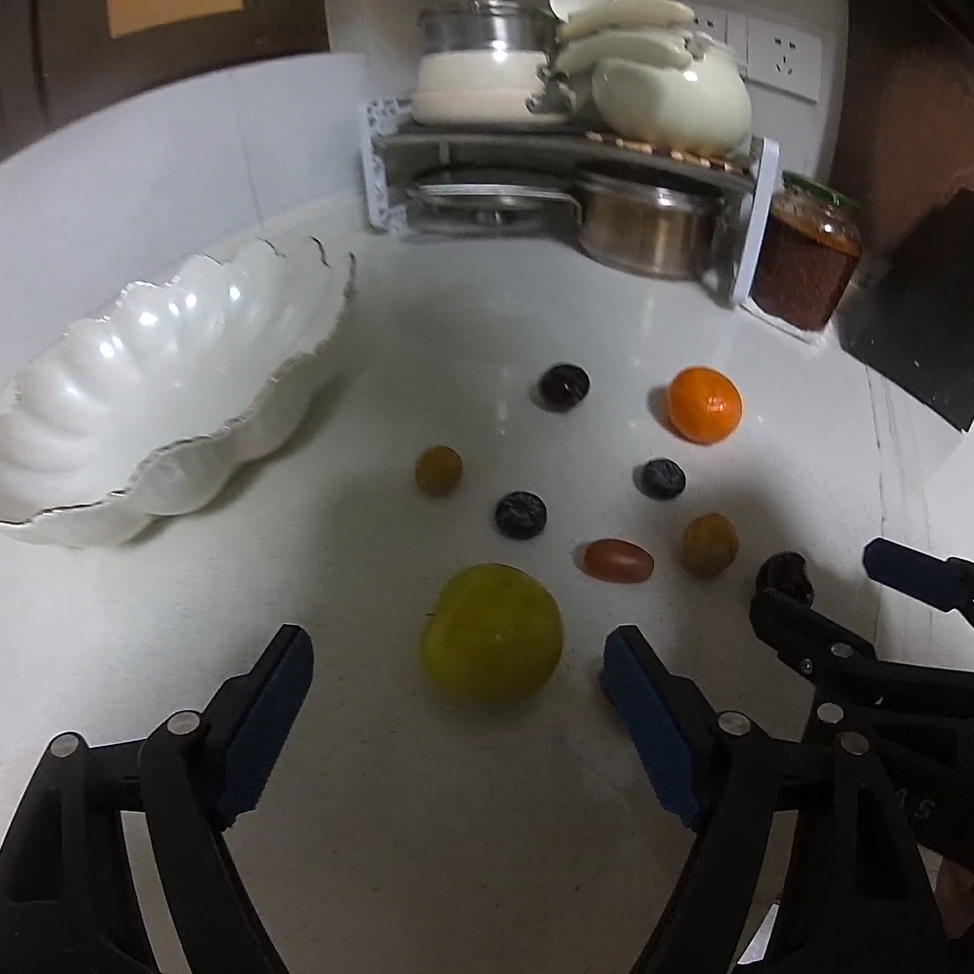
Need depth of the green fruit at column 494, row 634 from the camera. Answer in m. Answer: Its depth is about 0.132 m.
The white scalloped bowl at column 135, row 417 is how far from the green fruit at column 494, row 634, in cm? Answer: approx 29.7 cm
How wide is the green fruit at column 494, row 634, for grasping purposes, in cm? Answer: Maybe 4.2 cm.
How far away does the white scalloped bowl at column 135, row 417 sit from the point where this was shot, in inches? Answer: I'd estimate 10.6 in.
